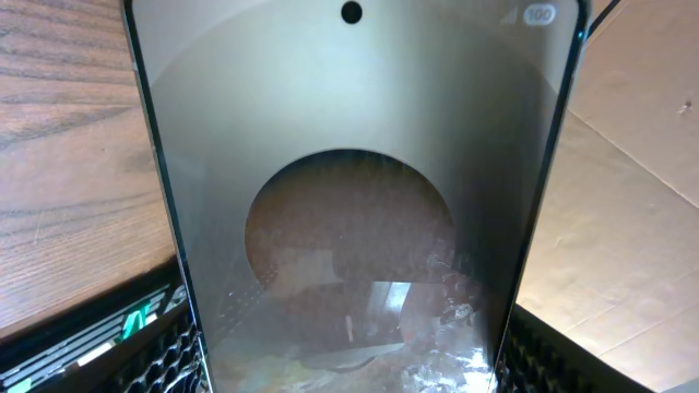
> how far ahead along the gripper direction is the phone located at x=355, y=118
0.6 centimetres.
> What would it take, sideways and vertically, for the arm to point at the phone?
[A] right: 0.2 centimetres; up: 5.4 centimetres
[B] right: 0.2 centimetres; down: 5.4 centimetres
A
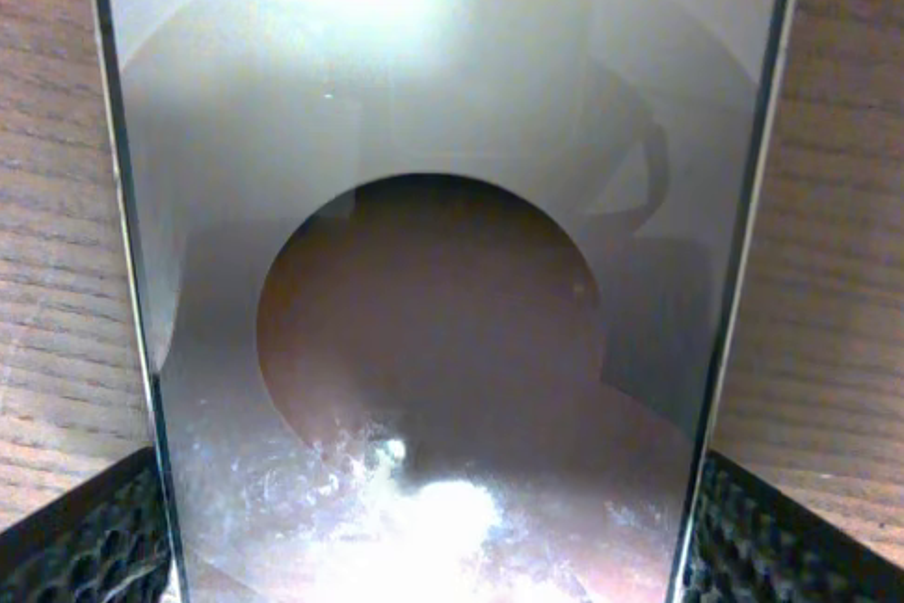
> What would it take, sideways and vertically, for the arm to point at the phone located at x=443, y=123?
[A] right: 0.3 centimetres; up: 5.6 centimetres
[B] right: 0.3 centimetres; down: 5.6 centimetres
A
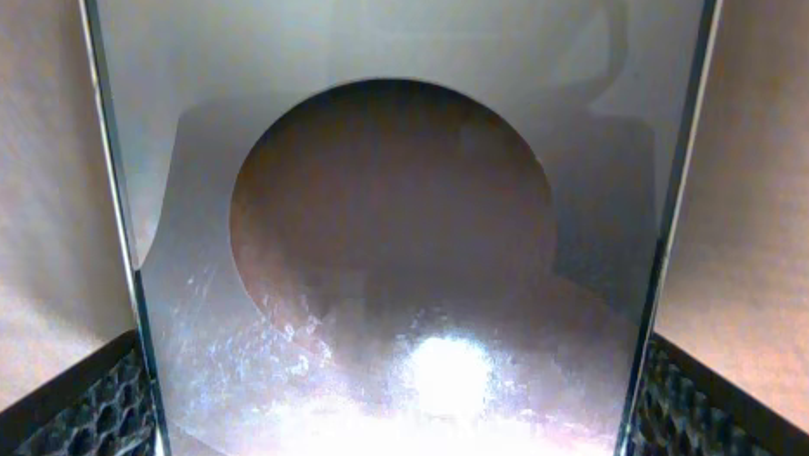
> What would it take, sideways and vertically, for the arm to point at the phone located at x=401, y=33?
[A] right: 0.2 centimetres; down: 5.5 centimetres
[B] right: 0.2 centimetres; up: 5.5 centimetres
B
